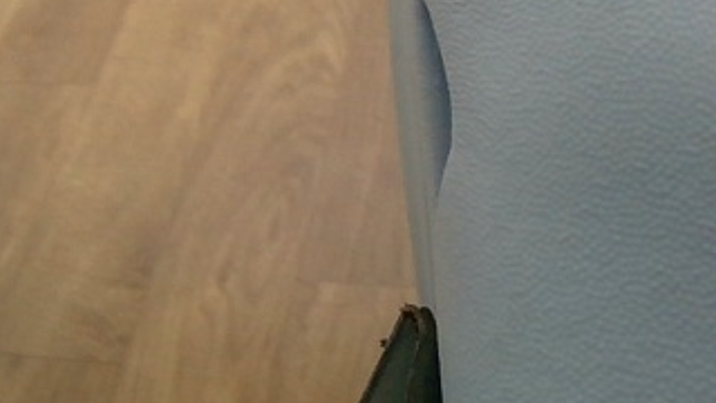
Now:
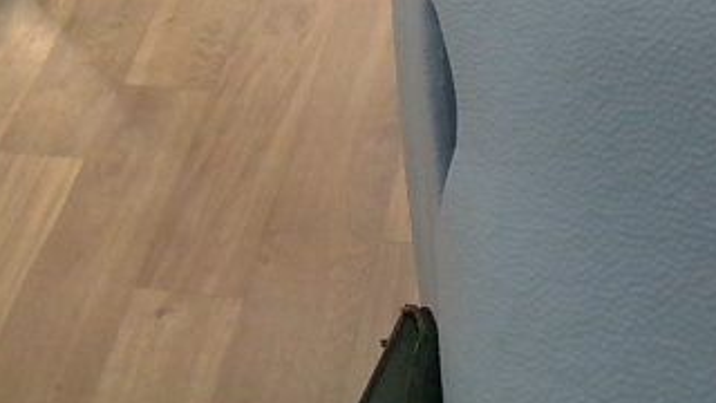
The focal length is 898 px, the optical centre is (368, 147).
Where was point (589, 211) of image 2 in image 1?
moved
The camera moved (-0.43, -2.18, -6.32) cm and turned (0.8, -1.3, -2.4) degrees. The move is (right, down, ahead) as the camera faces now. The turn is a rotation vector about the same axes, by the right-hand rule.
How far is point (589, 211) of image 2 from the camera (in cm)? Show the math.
Match in image 1: it moved, so can't triangulate
Depth ≈ 6.7 cm
